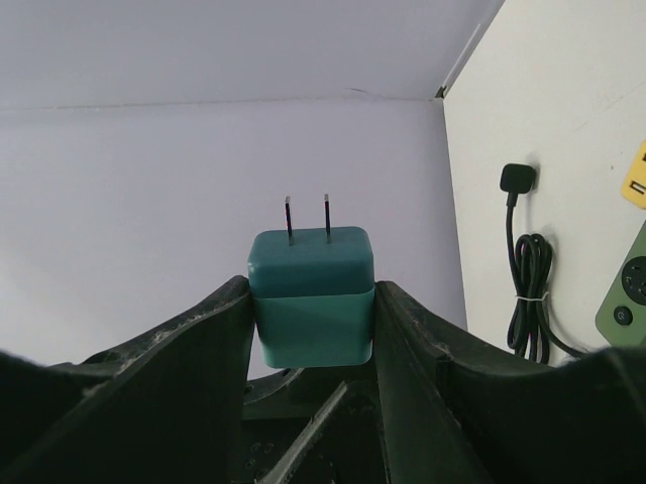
* **farther item, pixel (256, 301) vs pixel (267, 413):** pixel (267, 413)
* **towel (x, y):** no towel in view
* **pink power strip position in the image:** no pink power strip in view
* **pixel (415, 369) distance from lens:** 0.078 m
* **plug pixel:** (311, 292)
* **green strip position in the image:** (631, 292)
